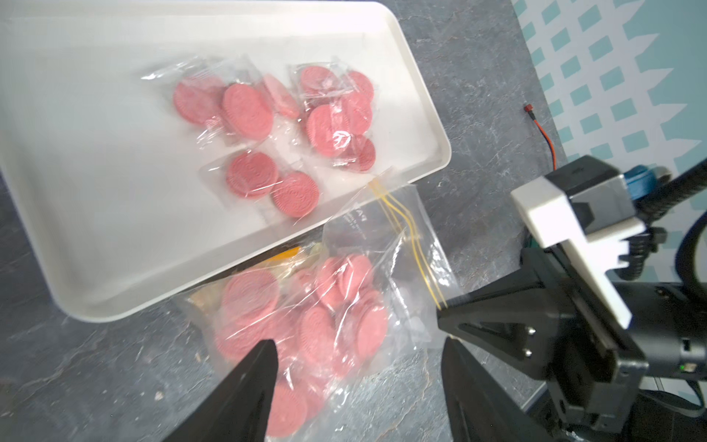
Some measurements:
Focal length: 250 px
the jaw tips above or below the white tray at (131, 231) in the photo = below
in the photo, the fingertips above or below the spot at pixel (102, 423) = above
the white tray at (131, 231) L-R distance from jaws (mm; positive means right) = -176
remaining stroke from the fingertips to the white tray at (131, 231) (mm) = 105
